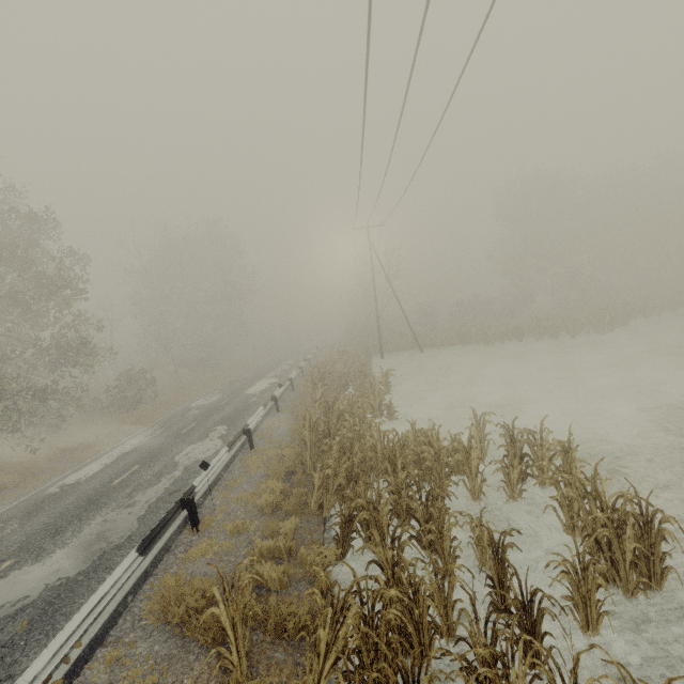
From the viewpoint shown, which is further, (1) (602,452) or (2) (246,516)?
(1) (602,452)

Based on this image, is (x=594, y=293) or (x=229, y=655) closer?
(x=229, y=655)

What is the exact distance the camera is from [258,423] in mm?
16469

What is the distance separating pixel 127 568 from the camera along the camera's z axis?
6.25 meters

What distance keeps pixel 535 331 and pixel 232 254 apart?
33.5 metres

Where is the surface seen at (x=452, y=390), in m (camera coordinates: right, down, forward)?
(6.11, 2.69, 18.89)

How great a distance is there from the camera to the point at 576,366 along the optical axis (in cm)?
1897

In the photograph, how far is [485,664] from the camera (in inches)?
140

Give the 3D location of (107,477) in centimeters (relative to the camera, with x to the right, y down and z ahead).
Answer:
(-856, 493, 1248)

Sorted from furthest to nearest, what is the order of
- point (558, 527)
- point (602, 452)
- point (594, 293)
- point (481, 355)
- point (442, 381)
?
point (594, 293) > point (481, 355) > point (442, 381) > point (602, 452) > point (558, 527)

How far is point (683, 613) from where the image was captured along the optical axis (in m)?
4.96

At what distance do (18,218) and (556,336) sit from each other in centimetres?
3311

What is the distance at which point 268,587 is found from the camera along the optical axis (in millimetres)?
6203

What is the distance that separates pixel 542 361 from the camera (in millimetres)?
21188

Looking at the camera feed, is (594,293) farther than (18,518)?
Yes

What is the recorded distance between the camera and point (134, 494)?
10.6 meters

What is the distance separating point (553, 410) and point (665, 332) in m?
16.3

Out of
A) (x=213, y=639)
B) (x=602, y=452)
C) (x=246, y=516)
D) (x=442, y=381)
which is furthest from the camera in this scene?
(x=442, y=381)

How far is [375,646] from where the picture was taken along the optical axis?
4152 millimetres

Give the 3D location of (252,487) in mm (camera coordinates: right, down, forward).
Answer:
(-2668, 4362, 10227)
